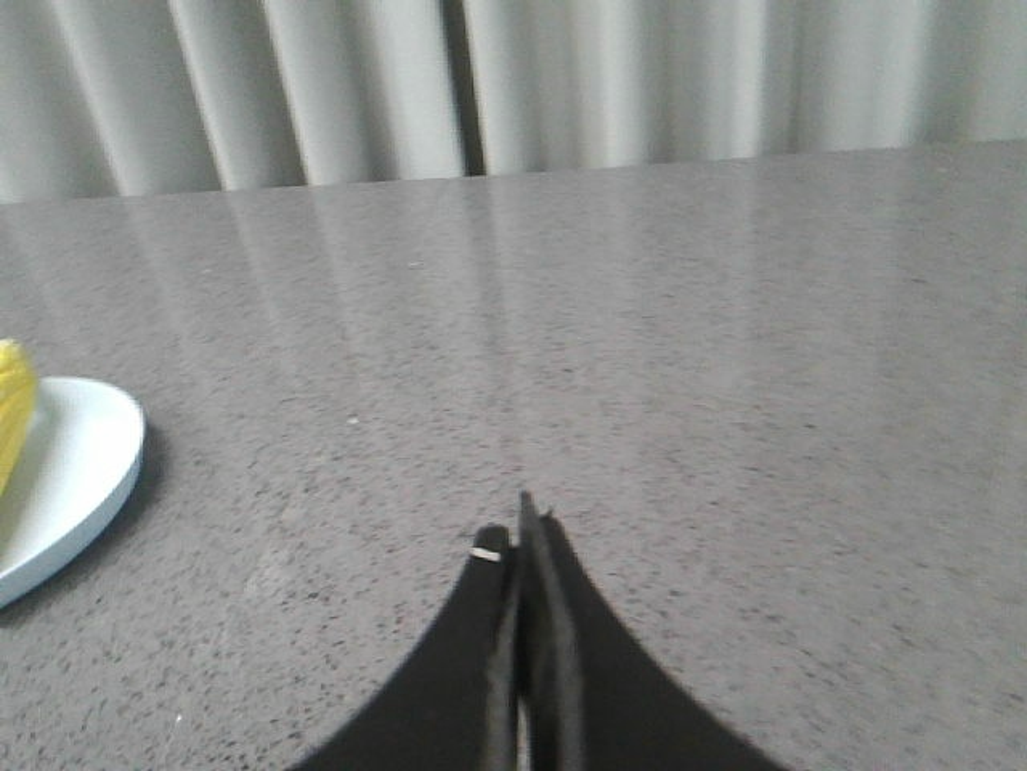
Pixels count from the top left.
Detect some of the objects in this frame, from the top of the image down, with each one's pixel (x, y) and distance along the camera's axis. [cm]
1. white curtain: [98, 97]; 74.7 cm
2. white plate: [77, 465]; 38.8 cm

